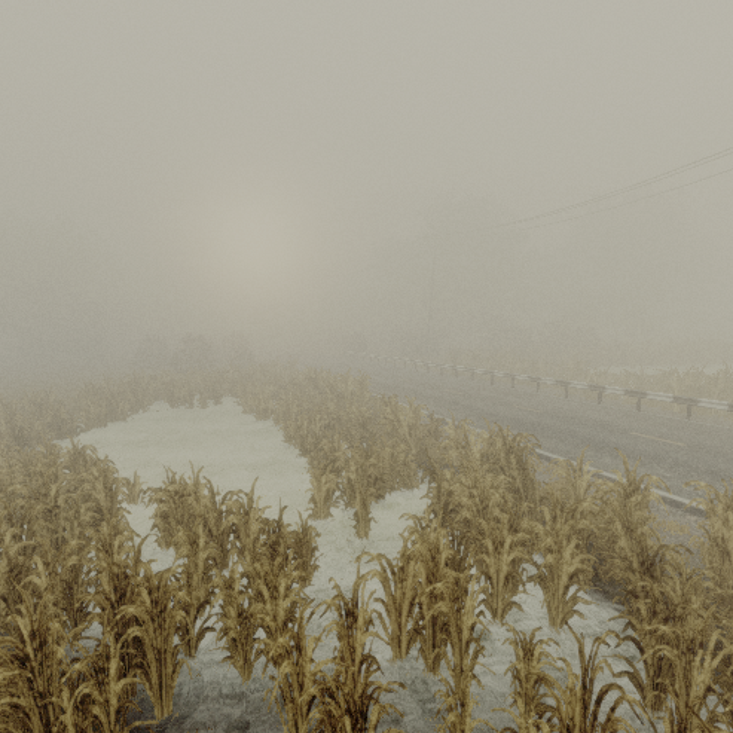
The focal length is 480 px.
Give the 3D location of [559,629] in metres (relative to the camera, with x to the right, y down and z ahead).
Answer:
(2.78, 3.82, 6.70)

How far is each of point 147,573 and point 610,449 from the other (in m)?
12.9

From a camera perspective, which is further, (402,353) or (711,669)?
(402,353)

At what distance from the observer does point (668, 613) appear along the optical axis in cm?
513

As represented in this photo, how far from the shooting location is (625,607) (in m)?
6.66

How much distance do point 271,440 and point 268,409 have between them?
2.39 metres

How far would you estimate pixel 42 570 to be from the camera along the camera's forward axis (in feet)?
20.4

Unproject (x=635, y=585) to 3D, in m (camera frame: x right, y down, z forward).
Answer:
(3.26, 2.68, 5.73)

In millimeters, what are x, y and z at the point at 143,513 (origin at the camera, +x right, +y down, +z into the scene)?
(-6124, 4058, 12413)

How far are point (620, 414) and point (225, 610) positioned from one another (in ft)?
57.2

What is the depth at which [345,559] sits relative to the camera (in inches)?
366

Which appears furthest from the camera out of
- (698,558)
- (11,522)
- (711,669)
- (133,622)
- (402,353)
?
(402,353)

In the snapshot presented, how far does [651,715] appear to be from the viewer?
17.3 ft

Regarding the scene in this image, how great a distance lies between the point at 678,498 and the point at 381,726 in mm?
8590

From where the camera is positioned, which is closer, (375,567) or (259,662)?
(259,662)

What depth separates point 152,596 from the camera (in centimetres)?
577

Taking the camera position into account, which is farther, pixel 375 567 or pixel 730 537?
pixel 375 567

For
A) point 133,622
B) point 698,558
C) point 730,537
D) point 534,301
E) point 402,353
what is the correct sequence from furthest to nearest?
point 534,301
point 402,353
point 698,558
point 730,537
point 133,622

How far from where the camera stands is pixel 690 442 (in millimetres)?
14444

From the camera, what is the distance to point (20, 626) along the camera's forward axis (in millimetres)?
4375
